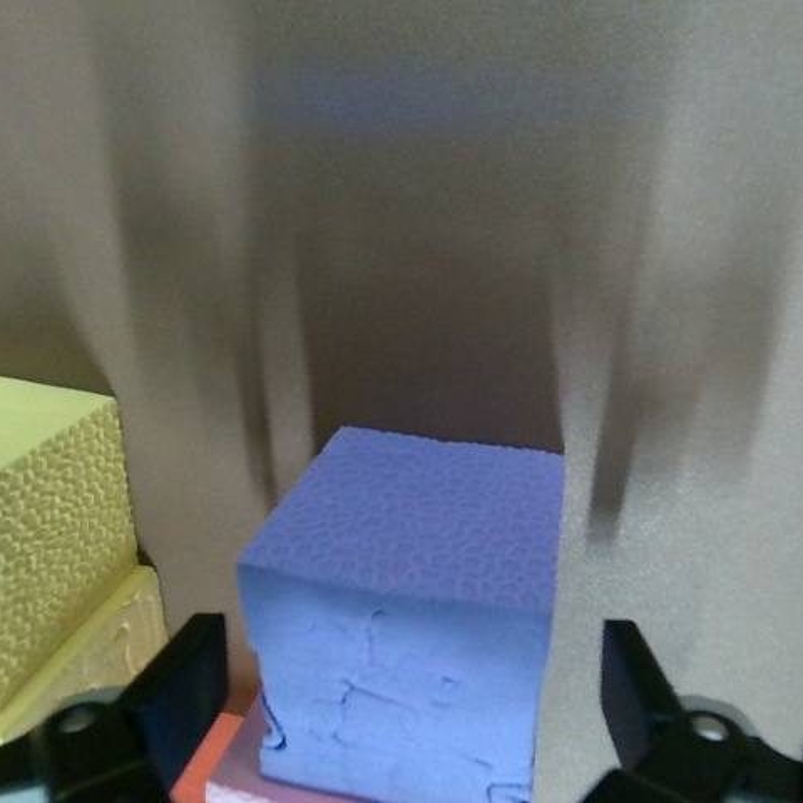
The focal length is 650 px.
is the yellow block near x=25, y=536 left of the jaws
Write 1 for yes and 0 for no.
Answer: 1
